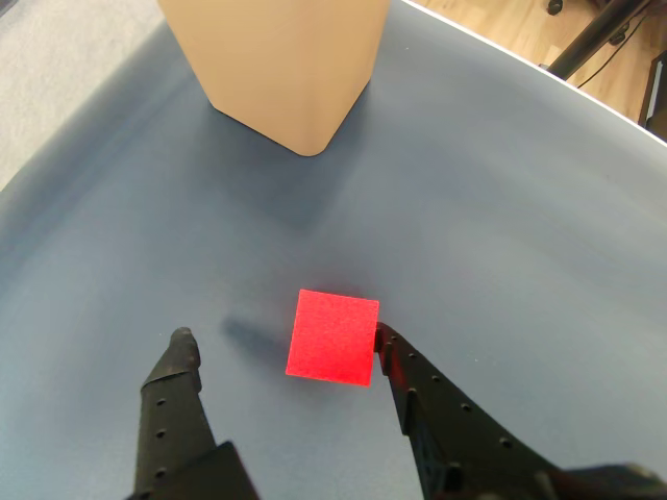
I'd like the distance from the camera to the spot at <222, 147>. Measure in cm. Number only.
16.3

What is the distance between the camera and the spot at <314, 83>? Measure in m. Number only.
0.112

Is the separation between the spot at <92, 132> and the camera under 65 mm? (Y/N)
N

